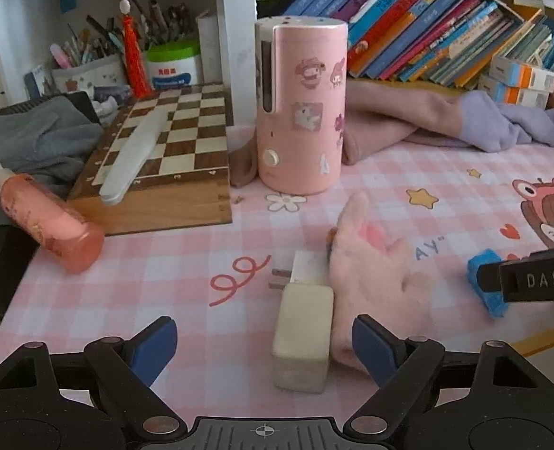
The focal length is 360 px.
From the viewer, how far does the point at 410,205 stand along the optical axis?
330 millimetres

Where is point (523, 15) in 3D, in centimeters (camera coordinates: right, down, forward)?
(44.7, -38.2, 44.0)

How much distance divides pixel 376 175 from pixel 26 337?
14.34 inches

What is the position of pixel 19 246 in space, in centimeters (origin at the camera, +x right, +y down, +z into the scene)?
(-25.1, 1.9, 27.9)

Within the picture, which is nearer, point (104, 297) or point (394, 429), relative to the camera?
point (394, 429)

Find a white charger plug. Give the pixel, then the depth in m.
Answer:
(303, 331), 0.180 m

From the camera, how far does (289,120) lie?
0.294 meters

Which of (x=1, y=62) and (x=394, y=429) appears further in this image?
(x=1, y=62)

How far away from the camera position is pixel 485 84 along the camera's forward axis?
0.493m

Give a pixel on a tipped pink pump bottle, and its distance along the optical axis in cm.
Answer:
(47,222), 24.2 cm

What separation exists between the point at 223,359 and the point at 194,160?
17.6 cm

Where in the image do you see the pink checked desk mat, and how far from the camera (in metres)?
(180, 250), 0.283 metres

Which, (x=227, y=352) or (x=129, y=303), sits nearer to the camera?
(x=227, y=352)

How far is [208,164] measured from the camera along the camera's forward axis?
30.0 cm

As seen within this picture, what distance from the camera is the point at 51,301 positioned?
0.238 meters

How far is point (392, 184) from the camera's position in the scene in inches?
14.08

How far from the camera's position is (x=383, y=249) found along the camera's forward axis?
10.17 inches

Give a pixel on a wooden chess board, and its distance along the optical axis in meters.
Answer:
[165,146], 0.331 meters

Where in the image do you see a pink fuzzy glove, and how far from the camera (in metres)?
(370,269), 0.219 metres

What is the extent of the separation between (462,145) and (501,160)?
0.062m

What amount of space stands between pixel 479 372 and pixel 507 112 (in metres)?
0.527

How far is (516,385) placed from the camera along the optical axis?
7.0 centimetres
